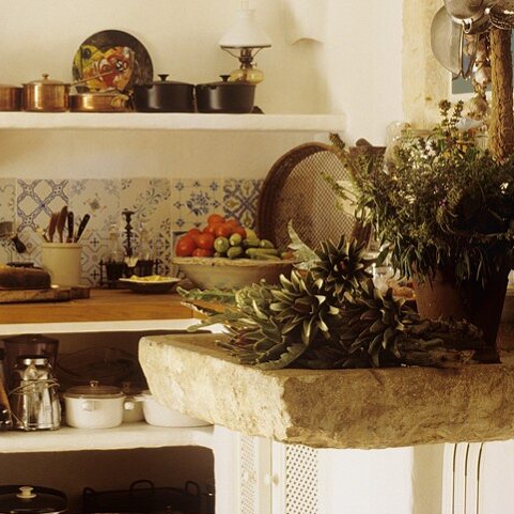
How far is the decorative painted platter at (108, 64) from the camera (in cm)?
658.2
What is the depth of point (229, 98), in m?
6.49
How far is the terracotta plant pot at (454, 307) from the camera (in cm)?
368.9
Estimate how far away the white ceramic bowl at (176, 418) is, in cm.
602.7
